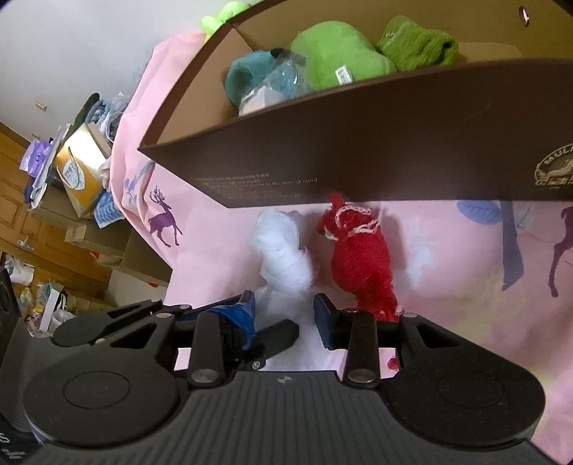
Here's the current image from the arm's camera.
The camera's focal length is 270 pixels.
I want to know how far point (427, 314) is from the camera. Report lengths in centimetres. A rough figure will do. Somewhere near 12 centimetres.
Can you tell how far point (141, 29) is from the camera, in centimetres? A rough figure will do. I'd say 47 centimetres.
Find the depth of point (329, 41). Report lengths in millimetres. Roughly 157 millimetres from the viewpoint.
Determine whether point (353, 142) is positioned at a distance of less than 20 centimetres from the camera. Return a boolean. true
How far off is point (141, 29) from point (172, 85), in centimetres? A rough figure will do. Roughly 27 centimetres.
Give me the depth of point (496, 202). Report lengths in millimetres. 120 millimetres or so.
